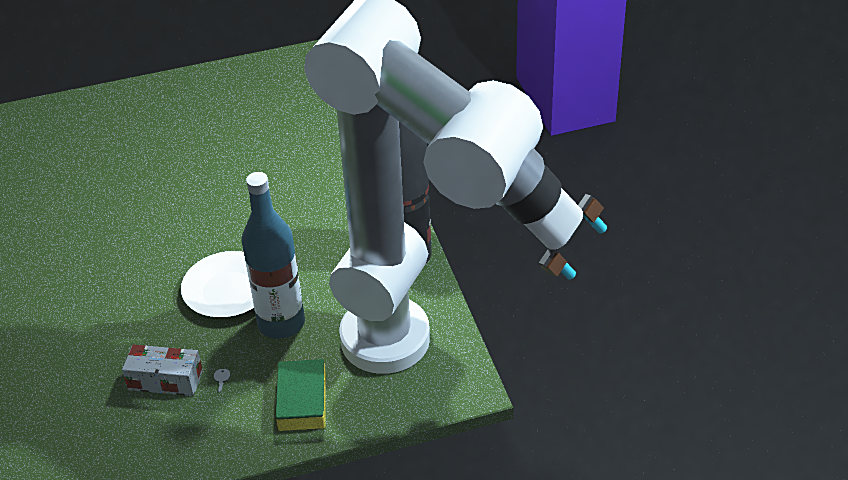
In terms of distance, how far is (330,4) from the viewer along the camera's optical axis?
384.4cm

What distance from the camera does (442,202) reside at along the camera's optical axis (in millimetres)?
3187

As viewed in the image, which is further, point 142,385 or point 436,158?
point 142,385

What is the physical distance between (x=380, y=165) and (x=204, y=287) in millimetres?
526

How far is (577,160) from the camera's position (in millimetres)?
3284

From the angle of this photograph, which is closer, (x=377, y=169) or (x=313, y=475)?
(x=377, y=169)

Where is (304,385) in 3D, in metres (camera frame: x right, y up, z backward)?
(-0.177, -0.215, -1.867)

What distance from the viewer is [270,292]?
190.6 cm

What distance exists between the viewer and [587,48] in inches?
125.53

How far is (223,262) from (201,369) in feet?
0.74

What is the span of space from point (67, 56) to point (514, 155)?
8.367 feet

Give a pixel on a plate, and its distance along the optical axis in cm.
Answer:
(218, 285), 206.3 cm

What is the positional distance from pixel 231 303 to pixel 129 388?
21.9cm

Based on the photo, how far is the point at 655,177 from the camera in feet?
10.58

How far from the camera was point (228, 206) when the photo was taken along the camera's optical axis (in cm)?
220.5

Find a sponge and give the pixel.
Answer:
[301, 395]

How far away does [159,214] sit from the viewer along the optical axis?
2.20m

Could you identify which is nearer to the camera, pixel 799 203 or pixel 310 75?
pixel 310 75

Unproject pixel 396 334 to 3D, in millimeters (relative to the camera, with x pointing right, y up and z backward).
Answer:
(-42, -143, -1907)
